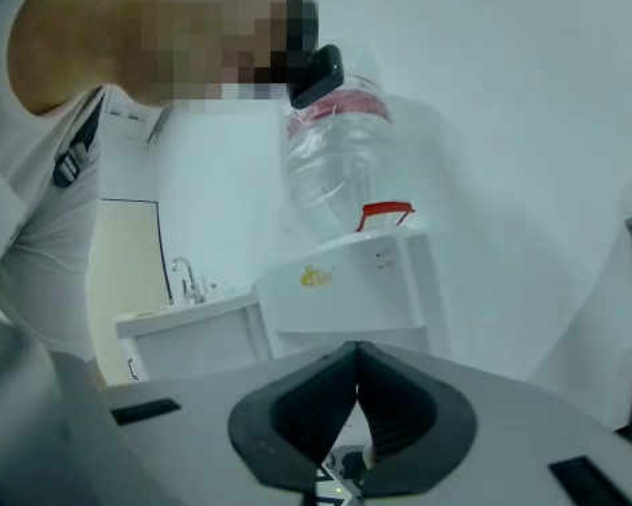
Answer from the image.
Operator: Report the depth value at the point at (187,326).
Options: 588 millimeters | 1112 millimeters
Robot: 588 millimeters
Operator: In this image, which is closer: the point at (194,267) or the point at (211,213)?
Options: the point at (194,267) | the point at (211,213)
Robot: the point at (211,213)
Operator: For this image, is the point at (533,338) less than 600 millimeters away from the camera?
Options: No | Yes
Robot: Yes
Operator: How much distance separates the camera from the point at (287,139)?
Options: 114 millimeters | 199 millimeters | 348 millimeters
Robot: 348 millimeters
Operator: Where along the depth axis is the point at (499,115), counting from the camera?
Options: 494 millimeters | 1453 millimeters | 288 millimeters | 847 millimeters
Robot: 288 millimeters
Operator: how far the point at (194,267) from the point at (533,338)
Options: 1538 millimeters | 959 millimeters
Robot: 1538 millimeters
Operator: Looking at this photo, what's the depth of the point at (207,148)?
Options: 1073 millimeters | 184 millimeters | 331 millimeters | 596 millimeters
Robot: 1073 millimeters
